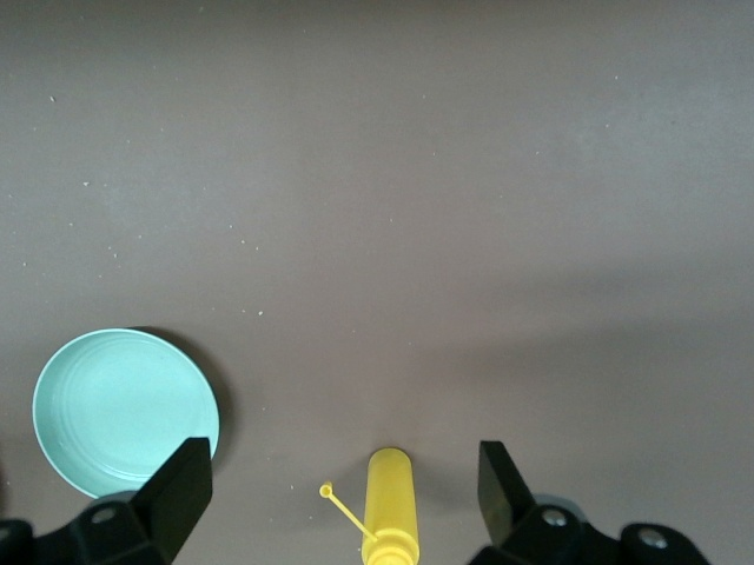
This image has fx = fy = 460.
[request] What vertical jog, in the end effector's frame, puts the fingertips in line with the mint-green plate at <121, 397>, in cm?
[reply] 10.3 cm down
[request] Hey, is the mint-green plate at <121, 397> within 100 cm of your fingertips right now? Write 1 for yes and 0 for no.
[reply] 1
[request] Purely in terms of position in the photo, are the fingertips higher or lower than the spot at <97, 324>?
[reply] lower
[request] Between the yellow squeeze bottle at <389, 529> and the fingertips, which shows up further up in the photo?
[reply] the fingertips
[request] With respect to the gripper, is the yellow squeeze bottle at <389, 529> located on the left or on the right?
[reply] right
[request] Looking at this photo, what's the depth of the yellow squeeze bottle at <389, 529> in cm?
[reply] 37.3 cm
